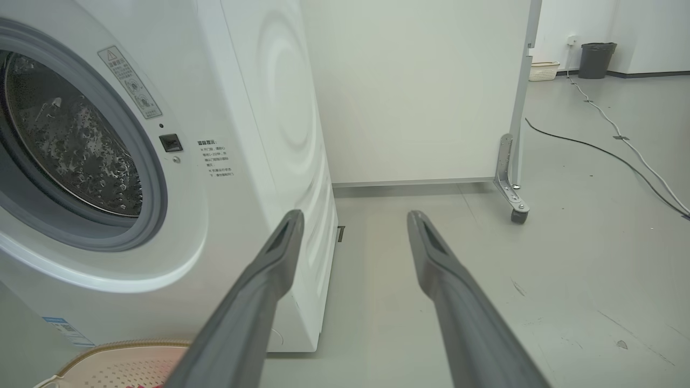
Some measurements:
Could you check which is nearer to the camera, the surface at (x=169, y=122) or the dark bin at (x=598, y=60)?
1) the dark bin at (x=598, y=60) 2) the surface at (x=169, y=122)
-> 2
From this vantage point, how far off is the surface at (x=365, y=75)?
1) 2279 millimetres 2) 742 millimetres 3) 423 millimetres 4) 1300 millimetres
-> 2
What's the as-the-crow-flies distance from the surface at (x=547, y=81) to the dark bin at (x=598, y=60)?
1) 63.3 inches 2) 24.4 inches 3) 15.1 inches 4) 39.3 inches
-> 3
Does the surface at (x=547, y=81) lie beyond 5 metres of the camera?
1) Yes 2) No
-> 2
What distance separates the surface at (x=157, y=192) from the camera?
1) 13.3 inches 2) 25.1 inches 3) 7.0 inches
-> 1
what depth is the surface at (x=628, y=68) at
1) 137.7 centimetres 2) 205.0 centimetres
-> 2
